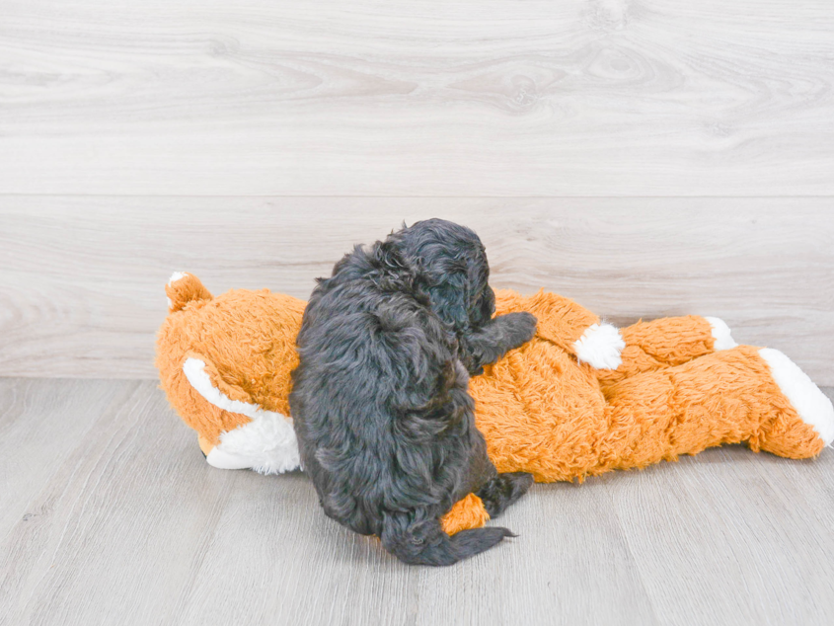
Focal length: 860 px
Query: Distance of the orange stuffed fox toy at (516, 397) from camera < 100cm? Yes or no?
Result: yes
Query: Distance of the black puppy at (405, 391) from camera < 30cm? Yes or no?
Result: no
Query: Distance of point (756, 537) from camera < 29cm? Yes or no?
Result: no
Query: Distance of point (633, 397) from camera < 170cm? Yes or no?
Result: yes
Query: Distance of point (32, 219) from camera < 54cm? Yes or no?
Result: no
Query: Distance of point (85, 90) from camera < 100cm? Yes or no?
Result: yes
